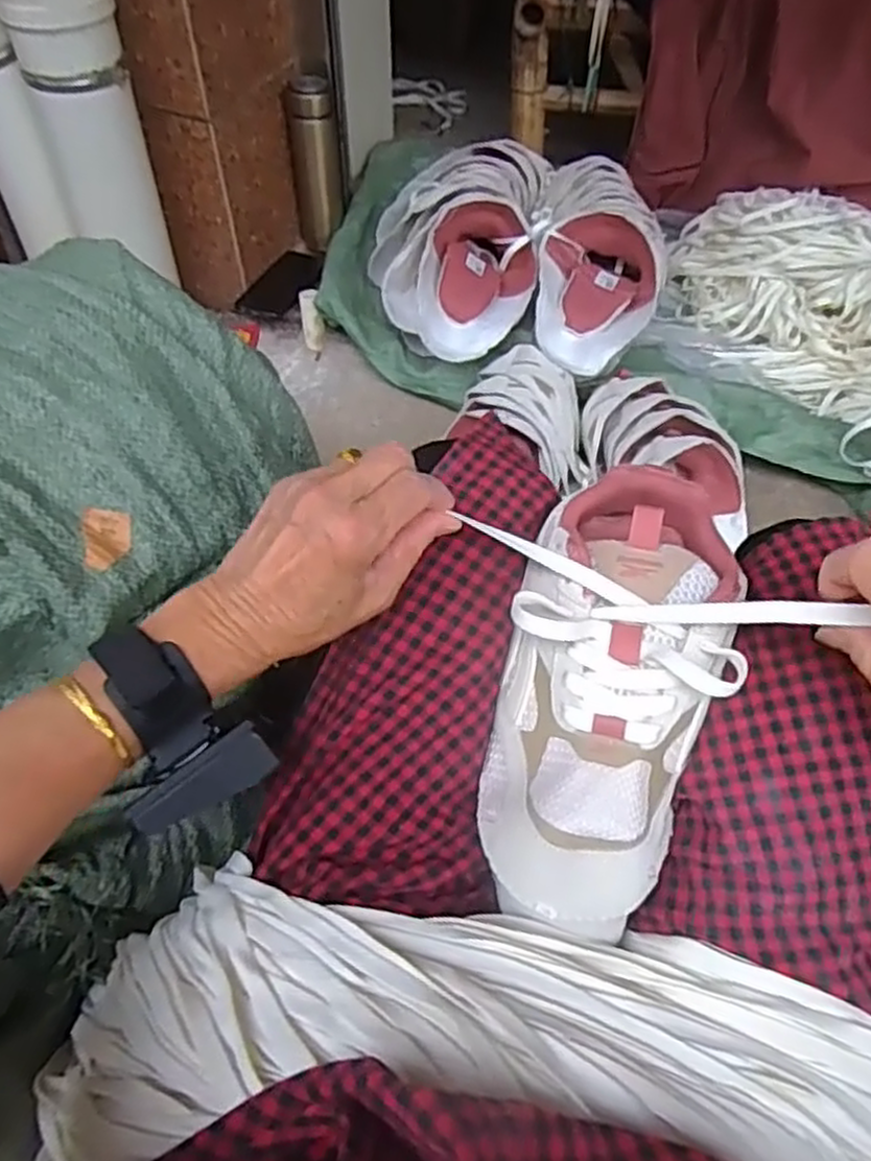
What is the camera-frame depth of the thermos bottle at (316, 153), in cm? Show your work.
Edge pixels: (303, 74), (324, 252)
Physical span across the line of sight ~ 26.5 cm
Span in pixels = sqrt((324 - 303)**2 + (252 - 74)**2) = 179 px
Focal length ~ 790 px
Depth = focal length * physical span / span in pixels = 790 * 26.5 / 179 = 117.0 cm
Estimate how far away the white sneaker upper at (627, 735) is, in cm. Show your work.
Edge pixels: (688, 482), (522, 916)
Physical span across the line of sight ~ 23.2 cm
Span in pixels = sqrt((688 - 522)**2 + (916 - 482)**2) = 465 px
Depth = focal length * physical span / span in pixels = 790 * 23.2 / 465 = 39.4 cm
